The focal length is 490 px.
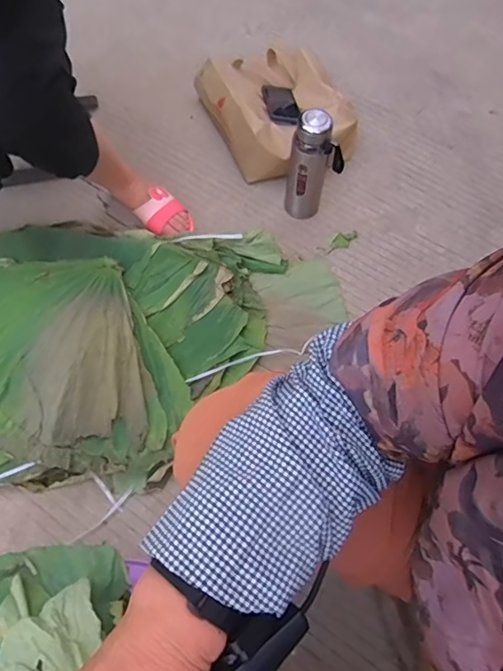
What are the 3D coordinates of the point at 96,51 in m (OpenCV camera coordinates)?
(-0.463, -0.846, 1.453)

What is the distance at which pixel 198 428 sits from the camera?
17.81 inches

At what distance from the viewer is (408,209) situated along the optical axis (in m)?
1.175

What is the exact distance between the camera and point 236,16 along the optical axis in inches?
61.37

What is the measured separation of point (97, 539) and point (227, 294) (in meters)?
0.517

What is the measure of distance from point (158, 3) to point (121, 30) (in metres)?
0.192

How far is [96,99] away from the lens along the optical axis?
131.2 centimetres

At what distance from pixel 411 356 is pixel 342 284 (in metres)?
0.777

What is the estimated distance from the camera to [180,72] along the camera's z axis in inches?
57.42

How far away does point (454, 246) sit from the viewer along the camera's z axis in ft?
3.688

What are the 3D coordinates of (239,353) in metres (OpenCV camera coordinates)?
(-0.024, 0.035, 0.966)

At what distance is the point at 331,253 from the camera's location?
43.47 inches

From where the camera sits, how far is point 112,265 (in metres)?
0.968

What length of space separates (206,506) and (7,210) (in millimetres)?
1050

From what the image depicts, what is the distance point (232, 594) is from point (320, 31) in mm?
1628

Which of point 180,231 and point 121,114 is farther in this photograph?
point 121,114

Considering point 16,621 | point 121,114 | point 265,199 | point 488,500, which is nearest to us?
point 488,500

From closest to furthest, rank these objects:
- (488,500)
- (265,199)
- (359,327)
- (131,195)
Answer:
1. (488,500)
2. (359,327)
3. (131,195)
4. (265,199)

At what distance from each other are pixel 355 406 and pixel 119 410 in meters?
0.619

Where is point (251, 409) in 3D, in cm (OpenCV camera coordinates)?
(0.0, 5.4, 35.9)

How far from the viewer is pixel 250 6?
1559 mm

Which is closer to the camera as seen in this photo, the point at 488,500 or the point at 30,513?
the point at 488,500

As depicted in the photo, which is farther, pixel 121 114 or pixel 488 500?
pixel 121 114
